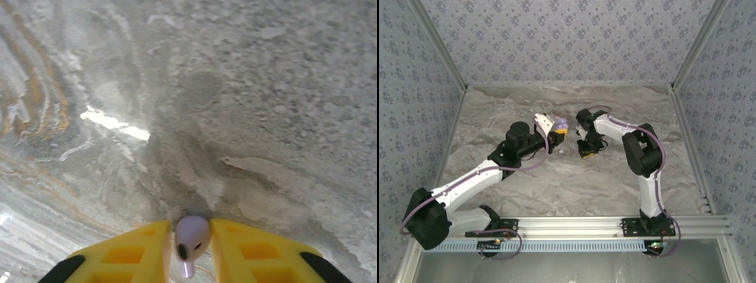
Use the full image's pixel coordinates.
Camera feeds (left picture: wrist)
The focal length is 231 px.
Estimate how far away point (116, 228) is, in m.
0.104
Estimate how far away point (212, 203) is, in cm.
8.6
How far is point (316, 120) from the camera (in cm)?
6.5
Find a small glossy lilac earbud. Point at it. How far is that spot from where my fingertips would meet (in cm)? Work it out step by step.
Where the fingertips would meet: at (191, 228), depth ≈ 9.4 cm
Small glossy lilac earbud: at (193, 235), depth ≈ 8.4 cm
Forward = object depth - fingertip depth = 8.4 - 9.4 = -1.0 cm
Right of the fingertips ≈ 0.0 cm
Down from the fingertips ≈ -0.2 cm
Straight-line distance = √(forward² + right² + down²) = √((-1.0)² + 0.0² + (-0.2)²) = 1.0 cm
